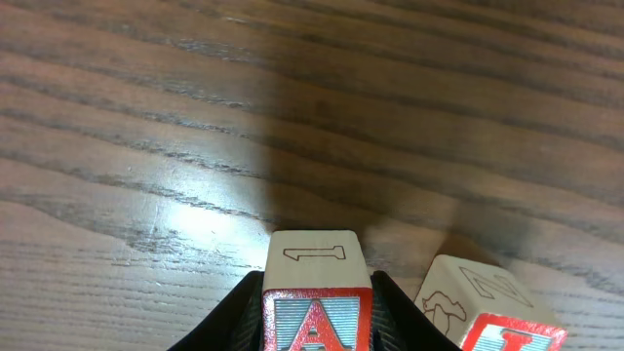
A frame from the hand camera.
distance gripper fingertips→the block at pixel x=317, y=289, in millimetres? 15 millimetres
